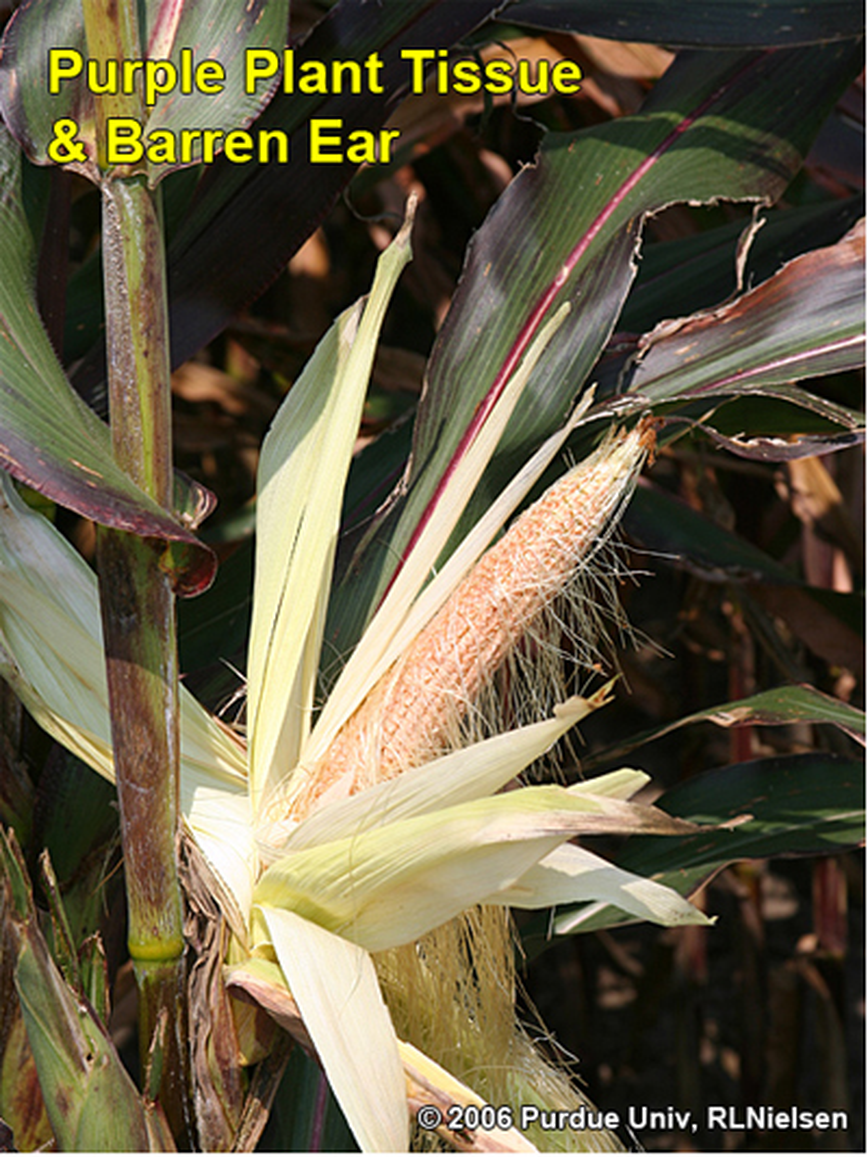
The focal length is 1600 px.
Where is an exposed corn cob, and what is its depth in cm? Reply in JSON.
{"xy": [480, 626], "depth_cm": 52.3}
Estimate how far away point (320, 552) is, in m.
0.538
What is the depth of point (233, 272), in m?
0.635
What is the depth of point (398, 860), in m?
0.484
